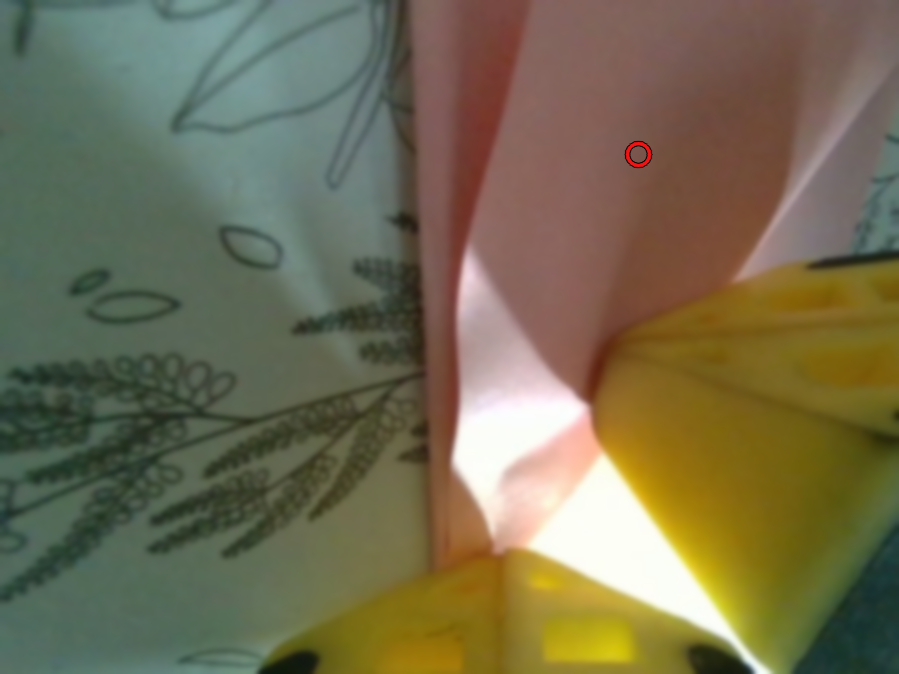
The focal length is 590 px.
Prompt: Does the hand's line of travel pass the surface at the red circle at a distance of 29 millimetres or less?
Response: No.

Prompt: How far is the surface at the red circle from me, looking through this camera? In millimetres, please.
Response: 70

